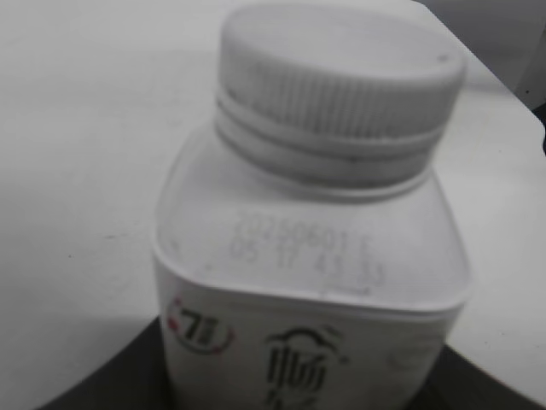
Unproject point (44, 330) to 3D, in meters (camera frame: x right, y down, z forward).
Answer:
(-0.079, 0.048, 0.146)

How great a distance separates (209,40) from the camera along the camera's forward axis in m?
0.381

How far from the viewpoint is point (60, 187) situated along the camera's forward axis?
204 millimetres

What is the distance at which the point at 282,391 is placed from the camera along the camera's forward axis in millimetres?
76

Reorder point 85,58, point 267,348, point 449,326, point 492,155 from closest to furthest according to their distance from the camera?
point 267,348 < point 449,326 < point 492,155 < point 85,58

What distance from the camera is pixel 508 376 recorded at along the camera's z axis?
0.149 m

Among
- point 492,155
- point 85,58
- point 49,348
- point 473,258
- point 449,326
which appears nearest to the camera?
point 49,348

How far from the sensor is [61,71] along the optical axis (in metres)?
0.302

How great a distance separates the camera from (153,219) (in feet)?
0.624

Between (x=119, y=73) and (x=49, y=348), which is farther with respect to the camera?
(x=119, y=73)

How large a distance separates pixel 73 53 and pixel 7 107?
9.1 cm

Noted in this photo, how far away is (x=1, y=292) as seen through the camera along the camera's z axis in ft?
0.511

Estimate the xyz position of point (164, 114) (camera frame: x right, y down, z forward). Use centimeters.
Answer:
(-6.9, -4.9, 26.8)

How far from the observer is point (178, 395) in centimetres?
8.8

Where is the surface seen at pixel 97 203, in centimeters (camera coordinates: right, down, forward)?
(-8.2, 0.6, 19.8)

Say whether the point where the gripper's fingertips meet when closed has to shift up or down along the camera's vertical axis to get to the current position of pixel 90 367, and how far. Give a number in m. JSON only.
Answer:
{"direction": "down", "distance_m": 0.022}

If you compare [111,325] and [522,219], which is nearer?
[111,325]

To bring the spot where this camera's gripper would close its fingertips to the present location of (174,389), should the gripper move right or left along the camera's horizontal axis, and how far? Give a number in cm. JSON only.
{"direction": "left", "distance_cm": 2.3}

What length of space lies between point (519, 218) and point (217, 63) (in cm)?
23.9

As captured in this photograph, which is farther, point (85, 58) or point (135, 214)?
point (85, 58)

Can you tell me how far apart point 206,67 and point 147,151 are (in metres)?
0.126

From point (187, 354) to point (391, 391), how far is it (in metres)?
0.039

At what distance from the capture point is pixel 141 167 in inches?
8.77

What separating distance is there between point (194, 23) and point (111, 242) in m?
0.299

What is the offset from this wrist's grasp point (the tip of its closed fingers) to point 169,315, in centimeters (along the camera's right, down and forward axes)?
(-2.7, -0.7, -2.3)

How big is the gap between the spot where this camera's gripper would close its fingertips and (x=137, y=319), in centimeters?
6.2

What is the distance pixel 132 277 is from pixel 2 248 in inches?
2.20
